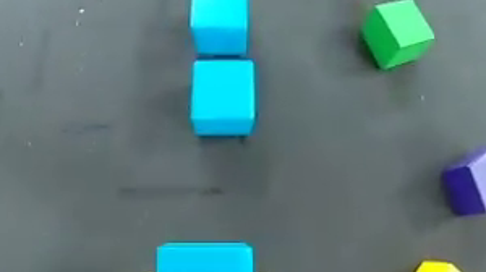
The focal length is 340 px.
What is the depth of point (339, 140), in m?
0.183
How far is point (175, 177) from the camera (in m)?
0.186
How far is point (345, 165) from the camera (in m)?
0.180
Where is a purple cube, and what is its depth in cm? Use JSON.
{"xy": [477, 182], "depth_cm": 14.1}
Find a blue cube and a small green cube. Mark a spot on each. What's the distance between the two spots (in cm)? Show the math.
Blue cube: at (217, 4), depth ≈ 17.4 cm
Small green cube: at (399, 33), depth ≈ 16.2 cm
Offset in the image plane ≈ 10.4 cm
Depth offset = 17.4 − 16.2 = 1.2 cm
Distance = √(offset in the image plane² + depth offset²) = √(10.4² + 1.2²) = 10.5 cm
